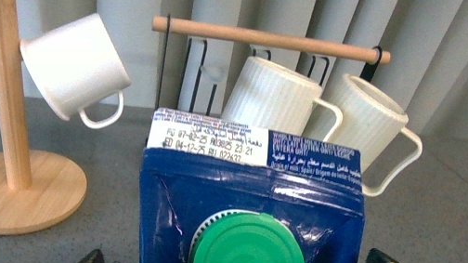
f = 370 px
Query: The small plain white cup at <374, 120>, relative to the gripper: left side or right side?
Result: Easy: right.
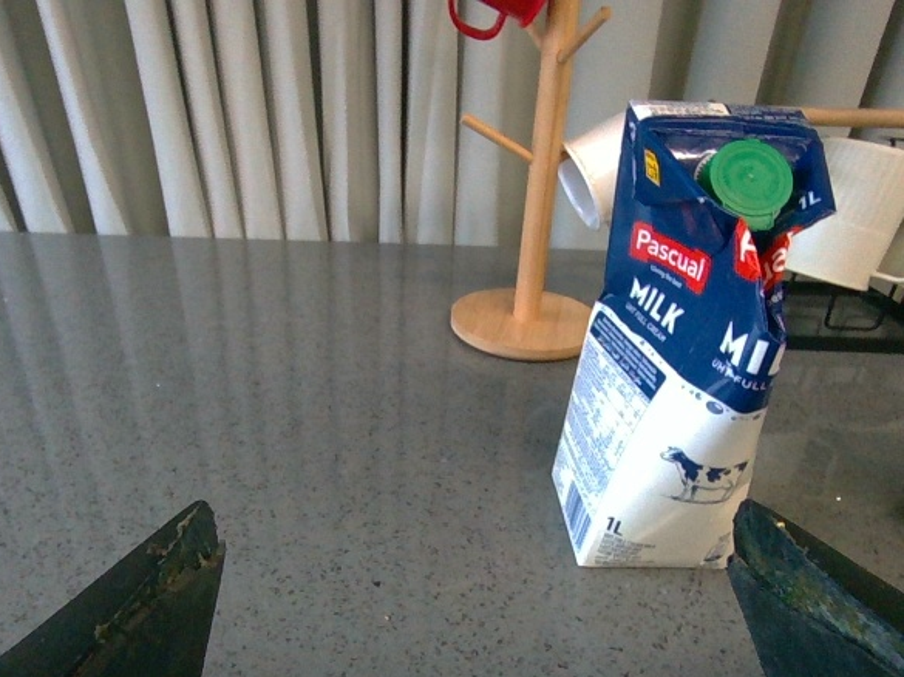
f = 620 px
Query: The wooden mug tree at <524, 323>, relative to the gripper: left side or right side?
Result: Easy: right.
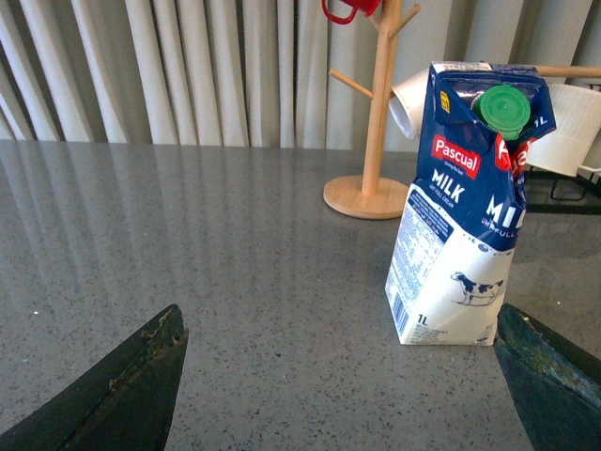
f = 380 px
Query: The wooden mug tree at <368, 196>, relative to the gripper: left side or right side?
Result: Easy: right.
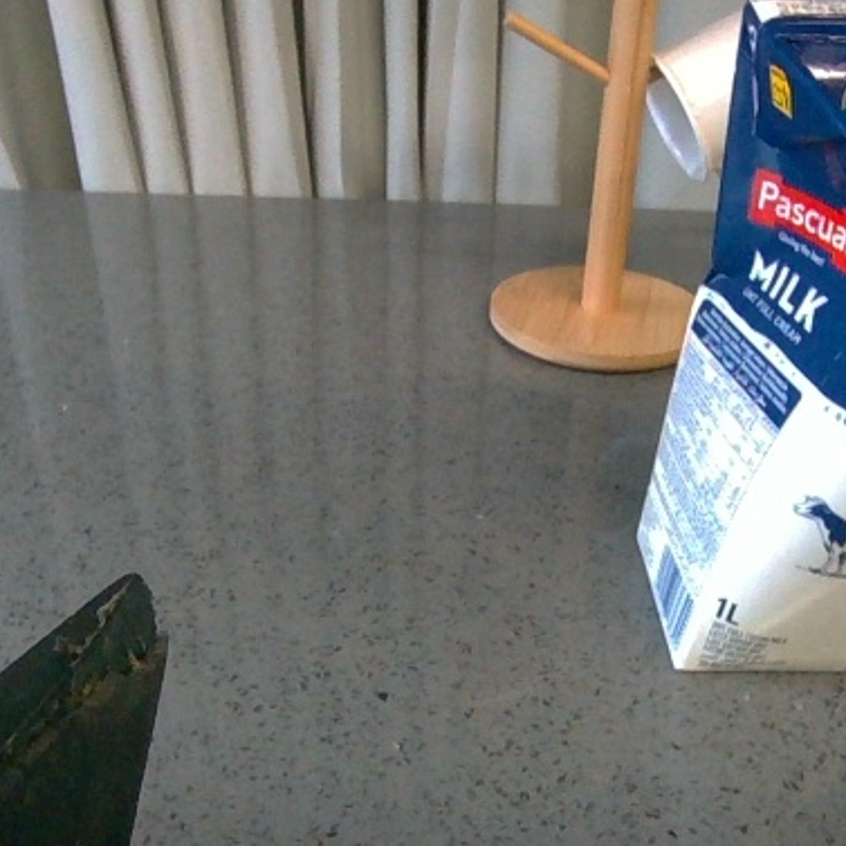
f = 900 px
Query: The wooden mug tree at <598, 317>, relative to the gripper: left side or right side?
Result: Easy: right.
